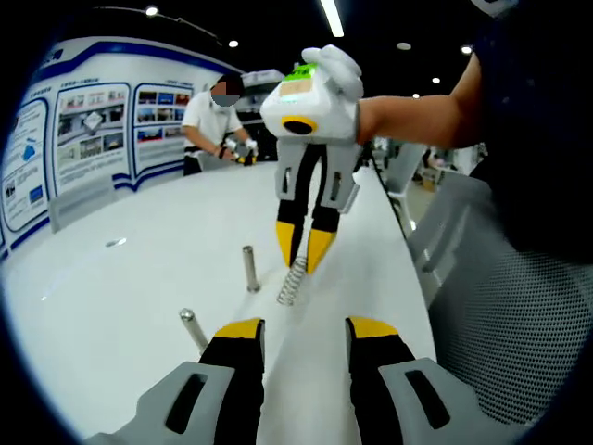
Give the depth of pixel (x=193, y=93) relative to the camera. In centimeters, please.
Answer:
It's about 191.3 centimeters away.
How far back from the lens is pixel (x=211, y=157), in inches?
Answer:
That's 52.6 inches.
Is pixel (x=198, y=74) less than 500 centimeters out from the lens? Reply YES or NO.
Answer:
YES
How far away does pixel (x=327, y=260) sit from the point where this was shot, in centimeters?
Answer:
Depth: 28.9 centimeters.
